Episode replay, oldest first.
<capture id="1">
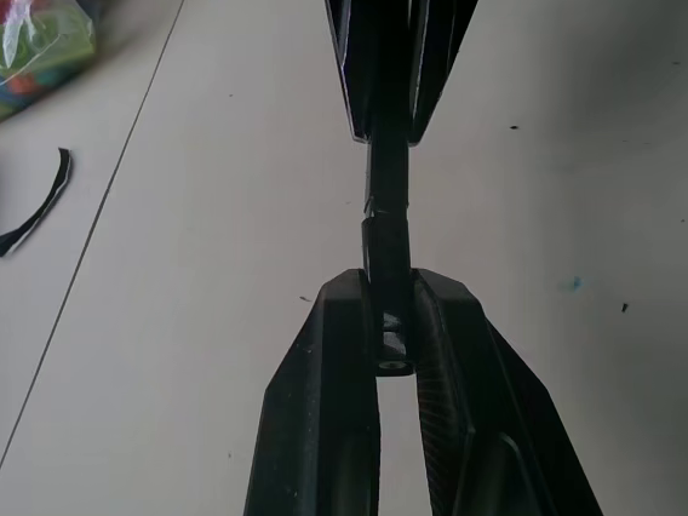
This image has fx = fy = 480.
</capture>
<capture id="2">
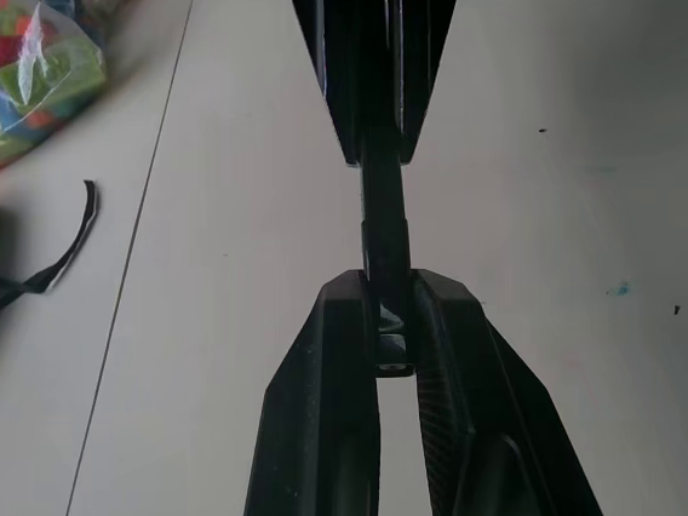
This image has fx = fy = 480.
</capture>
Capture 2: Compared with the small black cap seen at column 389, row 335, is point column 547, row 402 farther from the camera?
Nope
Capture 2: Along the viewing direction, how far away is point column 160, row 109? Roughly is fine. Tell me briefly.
Roughly 28 centimetres from the viewpoint.
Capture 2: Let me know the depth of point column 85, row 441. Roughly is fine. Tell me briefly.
Somewhere near 18 centimetres.
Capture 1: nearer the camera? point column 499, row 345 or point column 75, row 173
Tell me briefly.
Point column 499, row 345 sits closer.
